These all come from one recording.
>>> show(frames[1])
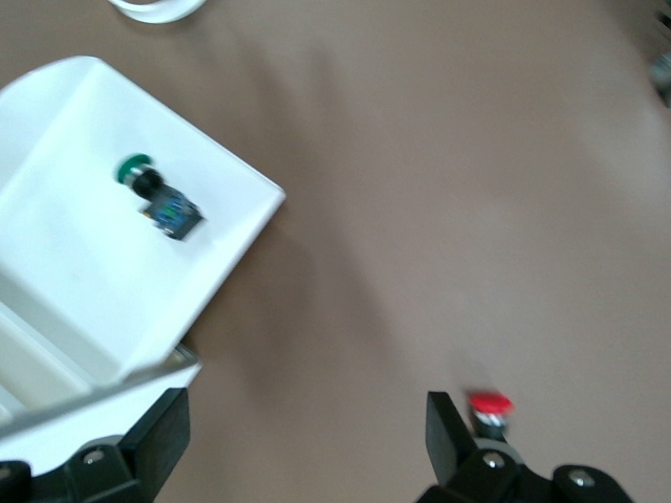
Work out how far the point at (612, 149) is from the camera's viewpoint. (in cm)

Maybe 41.3 centimeters.

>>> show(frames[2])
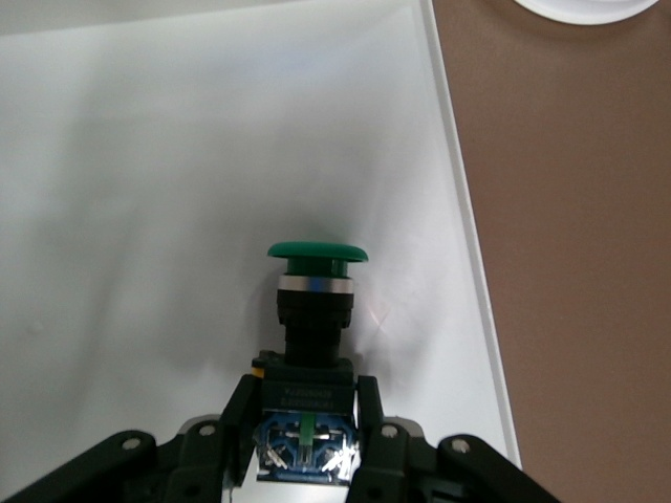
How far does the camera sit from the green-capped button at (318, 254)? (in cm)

Estimated at 15.2 centimeters.

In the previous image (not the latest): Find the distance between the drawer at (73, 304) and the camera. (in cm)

Depth: 40.4 centimeters.

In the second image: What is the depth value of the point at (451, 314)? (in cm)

18.2 centimeters or so.

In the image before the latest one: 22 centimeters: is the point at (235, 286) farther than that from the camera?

yep

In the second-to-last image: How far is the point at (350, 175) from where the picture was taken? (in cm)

45.1 centimeters, roughly.

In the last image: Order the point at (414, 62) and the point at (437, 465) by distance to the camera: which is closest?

Going with the point at (437, 465).

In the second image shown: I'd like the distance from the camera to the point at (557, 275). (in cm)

I'd estimate 19.5 centimeters.

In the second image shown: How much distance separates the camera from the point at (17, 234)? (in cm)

17.2 centimeters.

